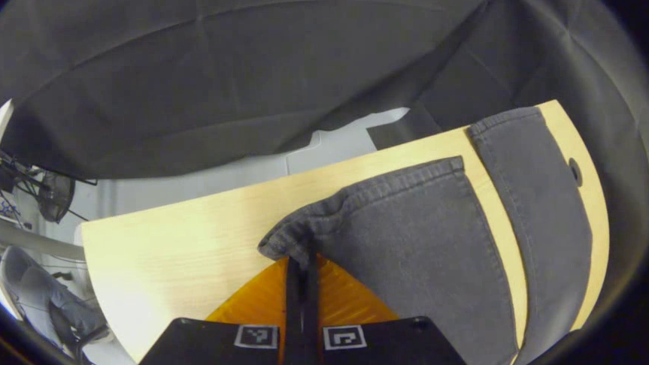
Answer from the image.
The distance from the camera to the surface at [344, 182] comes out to 224 millimeters.
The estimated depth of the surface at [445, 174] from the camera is 225 millimeters.
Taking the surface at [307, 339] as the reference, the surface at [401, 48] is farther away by 626 millimeters.
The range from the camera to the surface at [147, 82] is 486 millimeters.
